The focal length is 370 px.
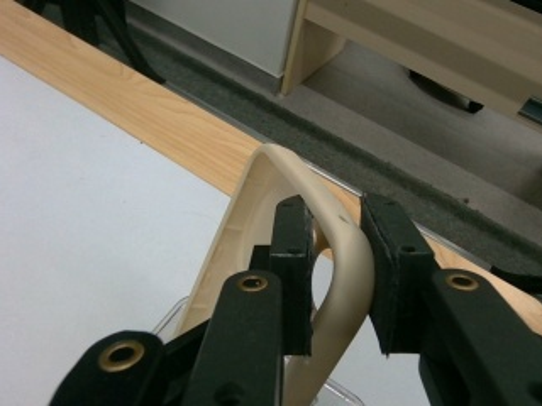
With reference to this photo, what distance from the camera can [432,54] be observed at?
1.124m

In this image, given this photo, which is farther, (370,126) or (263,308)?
(370,126)

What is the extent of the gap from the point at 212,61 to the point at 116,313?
59.86 inches

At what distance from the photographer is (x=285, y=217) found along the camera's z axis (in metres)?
0.092

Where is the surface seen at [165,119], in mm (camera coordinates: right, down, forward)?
(-109, -88, 394)

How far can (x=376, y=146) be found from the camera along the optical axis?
1.431 meters

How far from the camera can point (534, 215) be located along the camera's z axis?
4.328 ft

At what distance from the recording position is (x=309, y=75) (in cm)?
166.5

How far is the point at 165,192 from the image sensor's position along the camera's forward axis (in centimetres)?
30.7

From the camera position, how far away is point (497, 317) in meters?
0.057

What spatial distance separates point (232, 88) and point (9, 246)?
1.363m

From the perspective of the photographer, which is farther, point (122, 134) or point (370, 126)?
point (370, 126)

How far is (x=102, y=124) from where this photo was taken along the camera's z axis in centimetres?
34.4

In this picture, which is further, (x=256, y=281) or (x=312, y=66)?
(x=312, y=66)

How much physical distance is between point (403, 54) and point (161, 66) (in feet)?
3.133

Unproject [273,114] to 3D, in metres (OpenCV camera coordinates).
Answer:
(0.013, -0.352, 1.460)

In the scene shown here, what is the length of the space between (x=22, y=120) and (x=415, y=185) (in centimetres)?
124.3

